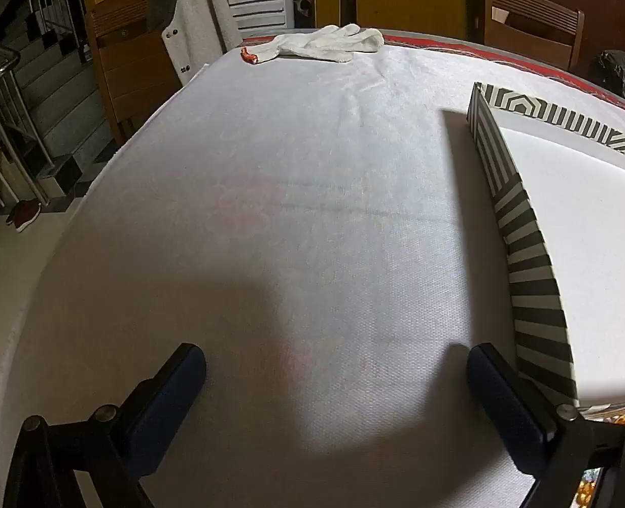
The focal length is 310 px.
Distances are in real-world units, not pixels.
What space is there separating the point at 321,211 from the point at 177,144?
0.446 feet

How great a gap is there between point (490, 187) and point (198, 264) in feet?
0.541

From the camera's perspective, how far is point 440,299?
123 millimetres

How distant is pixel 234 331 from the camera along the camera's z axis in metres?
0.121

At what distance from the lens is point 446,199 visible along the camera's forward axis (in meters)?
0.159

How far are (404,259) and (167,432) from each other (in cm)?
11.7

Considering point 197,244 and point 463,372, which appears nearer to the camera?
point 463,372

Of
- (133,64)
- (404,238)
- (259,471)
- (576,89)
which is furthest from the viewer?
(133,64)

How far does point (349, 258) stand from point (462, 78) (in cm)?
28.2

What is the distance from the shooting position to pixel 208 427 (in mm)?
97

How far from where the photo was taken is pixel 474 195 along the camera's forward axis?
160 mm

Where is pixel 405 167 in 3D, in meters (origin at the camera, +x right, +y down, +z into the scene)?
(0.055, -0.052, 0.177)

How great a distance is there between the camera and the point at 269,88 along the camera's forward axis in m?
0.260

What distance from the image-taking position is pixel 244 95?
255 millimetres

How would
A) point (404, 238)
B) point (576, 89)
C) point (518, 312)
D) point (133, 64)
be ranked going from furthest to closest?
1. point (133, 64)
2. point (576, 89)
3. point (404, 238)
4. point (518, 312)

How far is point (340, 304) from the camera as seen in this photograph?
0.412 feet

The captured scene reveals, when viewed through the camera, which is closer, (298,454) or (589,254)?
(298,454)

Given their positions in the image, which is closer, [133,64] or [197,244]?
[197,244]

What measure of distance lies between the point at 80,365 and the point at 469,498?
0.172 m

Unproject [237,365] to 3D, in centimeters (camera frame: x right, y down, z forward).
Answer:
(-2.9, 4.3, 11.2)

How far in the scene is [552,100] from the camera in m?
0.266

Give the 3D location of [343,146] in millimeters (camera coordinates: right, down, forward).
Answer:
(19, -70, 193)

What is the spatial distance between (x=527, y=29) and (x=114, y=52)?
1.250 m
